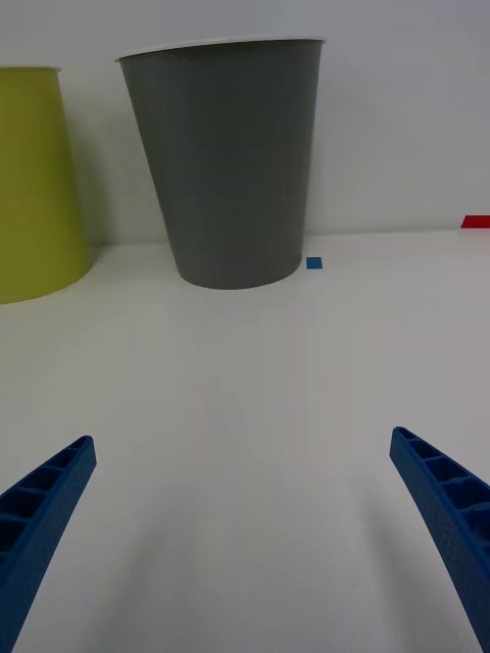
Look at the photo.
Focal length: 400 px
Prompt: Determine the distance from the spot at pixel (316, 77) to the spot at pixel (219, 406). In centimetres, please. A rough figure will do.
Response: Around 31 cm, point to point.

Prompt: Depth check: which is nearer the camera, the spot at pixel (287, 268) or the spot at pixel (219, 406)?
Response: The spot at pixel (219, 406).

Prompt: Work out how far the spot at pixel (154, 5) is from the camera's viewpoint. In centimetres, please. A rough figure will do.
Response: 44 cm.

Prompt: What's the distance to the spot at pixel (316, 77) from the camera position? In centimetres, please. A rough figure will do.
Response: Looks like 37 cm.

Prompt: What's the straight distance from the spot at pixel (154, 5) over to the spot at pixel (287, 268)? In centimetres, please. A rough figure will do.
Response: approx 33 cm

Prompt: If I'm looking through this camera, how far away is the spot at pixel (93, 533)? In centimetres, please. A rough figure will do.
Response: Looks like 21 cm.

Prompt: The spot at pixel (237, 284) is how far from the camera? In centimetres, please. A rough figure will do.
Response: It's 45 cm away.

Prompt: Estimate the true distance between the spot at pixel (84, 306) and the spot at pixel (93, 533). In centimetres, please. A rough figure will do.
Response: I'd say 28 cm.

